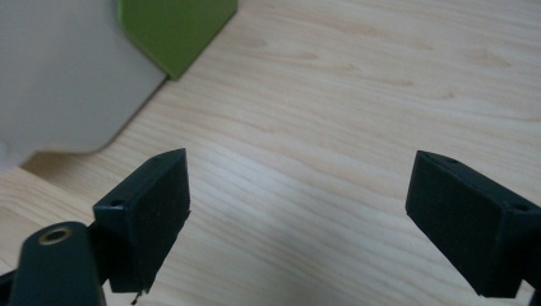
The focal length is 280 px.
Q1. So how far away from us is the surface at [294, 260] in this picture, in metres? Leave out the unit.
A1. 0.152

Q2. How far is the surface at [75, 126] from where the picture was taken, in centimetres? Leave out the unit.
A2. 16.2

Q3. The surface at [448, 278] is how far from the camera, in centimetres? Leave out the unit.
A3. 14.8

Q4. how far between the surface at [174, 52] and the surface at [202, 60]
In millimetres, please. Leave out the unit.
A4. 36

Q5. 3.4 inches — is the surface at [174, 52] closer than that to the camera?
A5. No.

